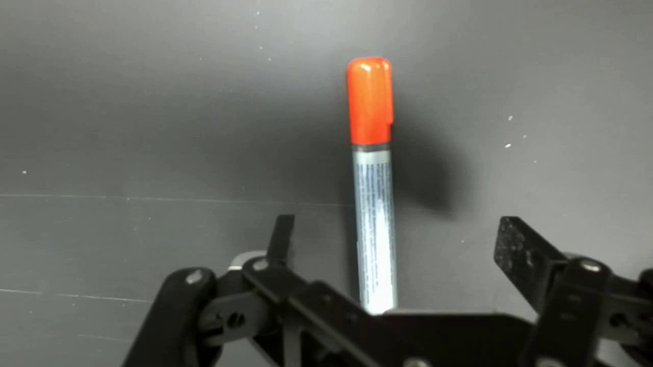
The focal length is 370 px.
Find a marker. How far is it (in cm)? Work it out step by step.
Position in the image: (374, 204)
Edges: (354, 186), (392, 184)
Size in pixels = √((392 - 354)² + (186 - 184)²) = 38 px
Real size ≈ 1.8 cm
Distance = focal length · real size / size in pixels = 370 · 1.8 / 38 = 17.5 cm
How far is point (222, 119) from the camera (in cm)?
18.2
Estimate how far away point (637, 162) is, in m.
0.184
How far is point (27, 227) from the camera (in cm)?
19.9
